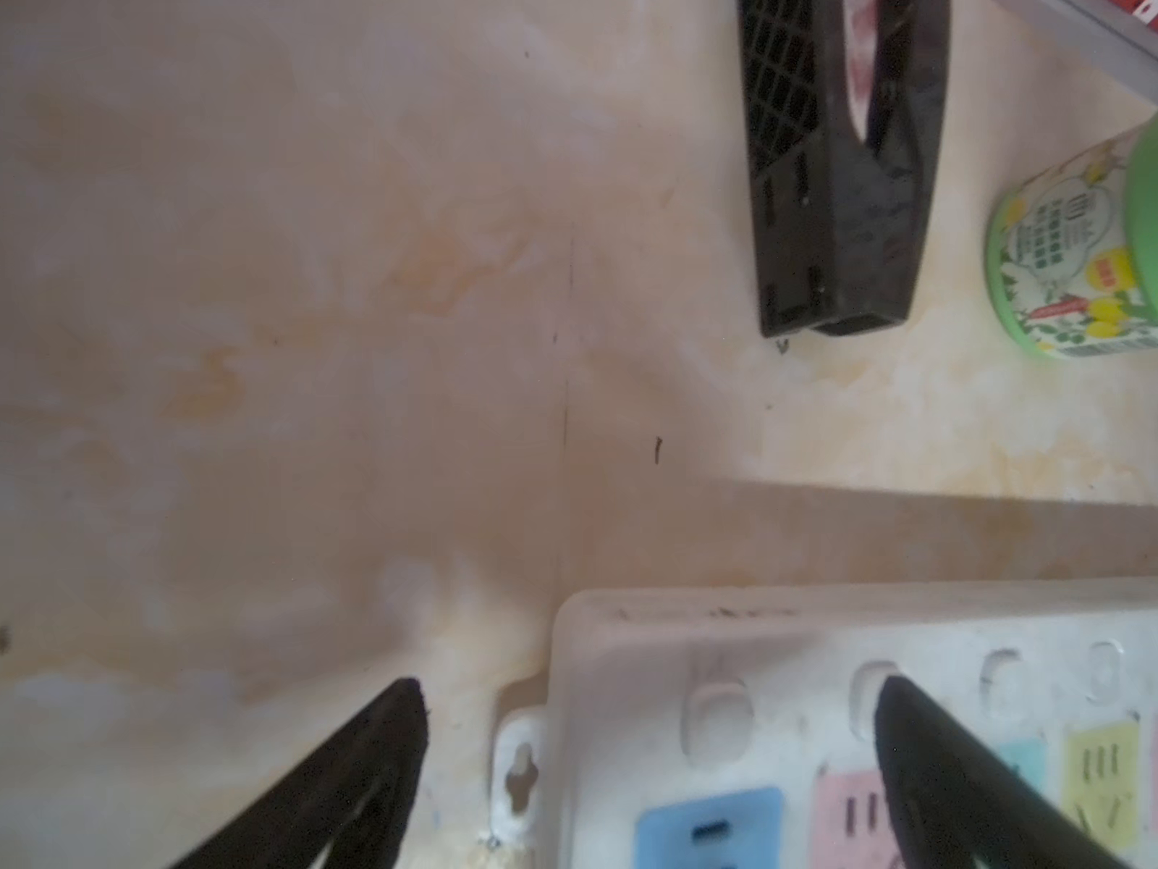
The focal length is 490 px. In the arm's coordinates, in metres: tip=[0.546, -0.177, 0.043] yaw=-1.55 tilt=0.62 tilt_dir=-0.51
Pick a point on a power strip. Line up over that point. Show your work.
Power strip: at (999, 625)
Spot straight below the gripper: (639, 702)
Gap right in the image ≈ 0.103 m
Gap up in the image ≈ 0.003 m
Image right, in the arm's axes = (cos(yaw), sin(yaw)) = (cos(-1.55), sin(-1.55)) = (0.021, -1.000)
Image up, in the arm's axes = (-sin(yaw), cos(yaw)) = (1.000, 0.021)
Move = gap right * image right + gap up * image up = 0.103 * (0.021, -1.000) + 0.003 * (1.000, 0.021) = (0.005, -0.103) m
Goal = tip + move = (0.546, -0.177) + (0.005, -0.103) = (0.551, -0.280) m
Length of the move = sqrt(0.005^2 + (-0.103)^2) = 0.103 m
Lined up to begin with (within 0.02 m)? 0.103 >= 0.02, so no
